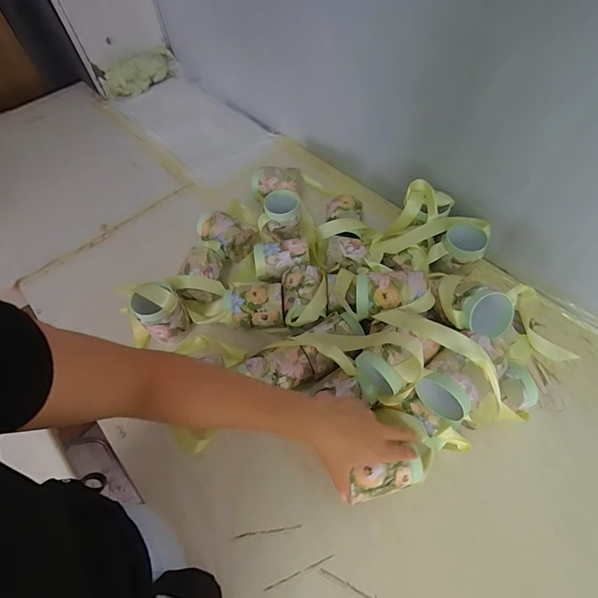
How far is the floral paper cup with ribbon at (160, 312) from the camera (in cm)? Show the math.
Opposite edges: (138, 285), (181, 339)
True size ≈ 11.5 cm
Size in pixels = √((181 − 138)² + (339 − 285)²) = 69 px
Focal length ≈ 360 px
Distance from the camera = focal length × true size / size in pixels = 360 × 11.5 / 69 = 60.0 cm
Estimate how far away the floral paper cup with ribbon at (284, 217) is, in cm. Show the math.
Opposite edges: (283, 189), (283, 239)
True size ≈ 9.7 cm
Size in pixels = 239 − 189 = 50 px
Distance from the camera = focal length × true size / size in pixels = 360 × 9.7 / 50 = 69.8 cm
